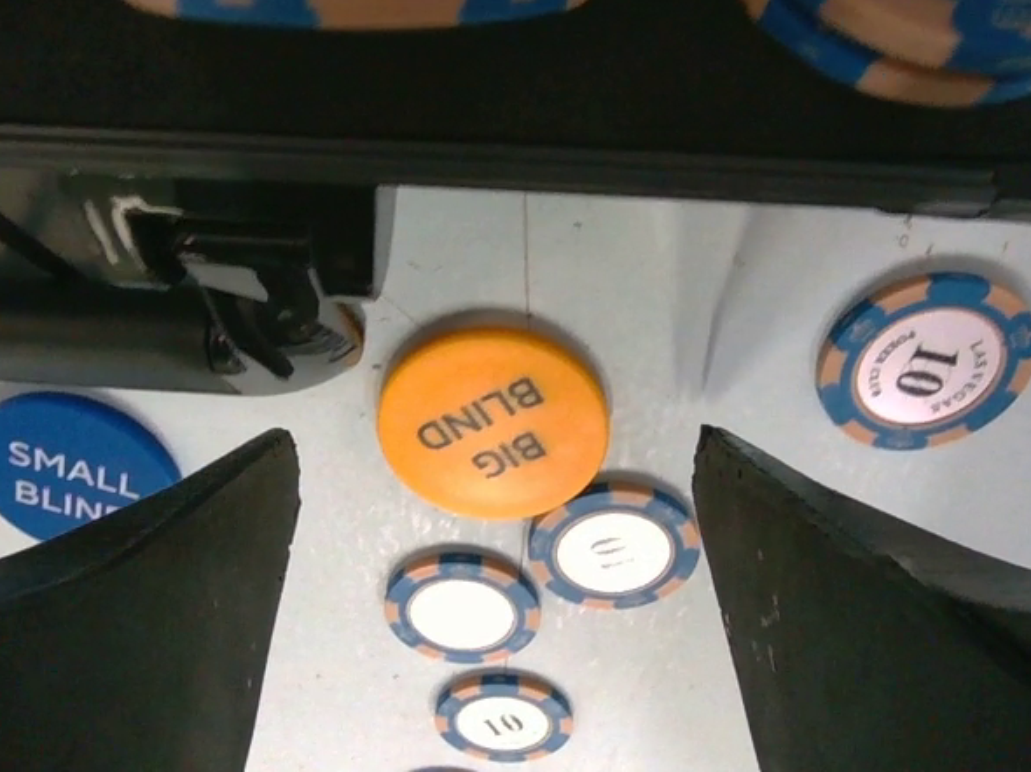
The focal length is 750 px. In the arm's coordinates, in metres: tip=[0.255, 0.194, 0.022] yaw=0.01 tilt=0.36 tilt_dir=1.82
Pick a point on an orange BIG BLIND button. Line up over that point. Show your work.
Orange BIG BLIND button: at (493, 409)
Going straight down, the gripper lands at: (497, 421)
Gap right in the picture ≈ -0.001 m
Gap up in the picture ≈ 0.003 m
Picture right, in the arm's axes = (cos(yaw), sin(yaw)) = (cos(0.01), sin(0.01)) = (1.000, 0.010)
Picture up, in the arm's axes = (-sin(yaw), cos(yaw)) = (-0.010, 1.000)
Move = gap right × picture right + gap up × picture up = -0.001 × (1.000, 0.010) + 0.003 × (-0.010, 1.000) = (-0.001, 0.003) m
Goal = tip + move = (0.255, 0.194) + (-0.001, 0.003) = (0.254, 0.197) m
Length of the move = √((-0.001)² + 0.003²) = 0.003 m
Lined up before the move (within 0.02 m)? 0.003 < 0.02, so yes
